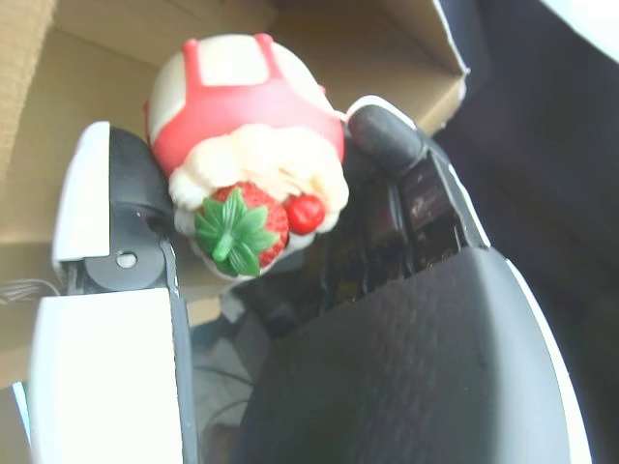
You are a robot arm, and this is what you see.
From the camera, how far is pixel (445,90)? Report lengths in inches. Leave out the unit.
7.5
